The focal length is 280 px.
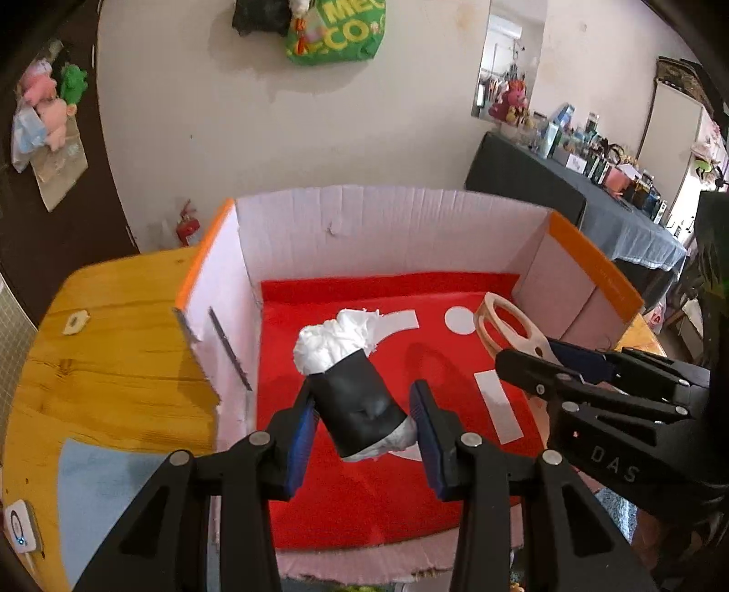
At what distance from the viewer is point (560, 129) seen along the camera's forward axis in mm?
845

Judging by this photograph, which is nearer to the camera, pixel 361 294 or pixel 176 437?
pixel 176 437

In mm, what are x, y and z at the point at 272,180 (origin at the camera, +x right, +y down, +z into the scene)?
(-407, -601, 1089)

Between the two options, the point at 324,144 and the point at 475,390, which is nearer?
the point at 475,390

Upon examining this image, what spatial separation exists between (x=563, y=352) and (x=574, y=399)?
67mm

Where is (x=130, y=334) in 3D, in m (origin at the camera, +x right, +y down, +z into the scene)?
(-0.245, 0.019, 0.217)

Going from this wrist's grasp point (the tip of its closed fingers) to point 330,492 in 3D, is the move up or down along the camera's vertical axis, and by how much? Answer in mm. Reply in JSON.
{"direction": "down", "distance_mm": 73}

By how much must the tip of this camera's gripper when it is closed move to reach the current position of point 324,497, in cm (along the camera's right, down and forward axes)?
(-2.4, 7.5, 1.2)

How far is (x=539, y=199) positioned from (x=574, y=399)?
0.924m

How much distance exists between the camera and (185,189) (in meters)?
1.028

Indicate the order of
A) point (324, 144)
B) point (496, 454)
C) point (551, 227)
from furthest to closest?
point (324, 144) > point (551, 227) > point (496, 454)

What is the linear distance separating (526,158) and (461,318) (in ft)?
2.986

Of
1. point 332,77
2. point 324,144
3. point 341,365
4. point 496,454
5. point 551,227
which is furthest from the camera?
point 324,144

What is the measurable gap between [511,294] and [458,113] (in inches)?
43.12

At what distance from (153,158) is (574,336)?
1537 millimetres

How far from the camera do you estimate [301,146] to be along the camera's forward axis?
99.2 centimetres

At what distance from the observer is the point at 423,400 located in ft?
0.319

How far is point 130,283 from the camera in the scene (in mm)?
264

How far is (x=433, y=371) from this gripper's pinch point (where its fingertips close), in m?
0.099

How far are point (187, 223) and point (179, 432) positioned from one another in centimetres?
132.7

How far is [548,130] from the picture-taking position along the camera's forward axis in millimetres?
728

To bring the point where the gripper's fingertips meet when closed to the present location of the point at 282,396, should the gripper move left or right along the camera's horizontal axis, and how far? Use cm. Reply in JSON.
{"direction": "left", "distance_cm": 5.8}

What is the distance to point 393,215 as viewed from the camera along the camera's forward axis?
20.5cm

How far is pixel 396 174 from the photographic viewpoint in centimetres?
113.8

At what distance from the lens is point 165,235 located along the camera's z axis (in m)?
1.175

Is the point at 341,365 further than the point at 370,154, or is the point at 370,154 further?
the point at 370,154

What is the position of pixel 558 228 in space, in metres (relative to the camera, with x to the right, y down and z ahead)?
(0.177, -0.079, 0.201)
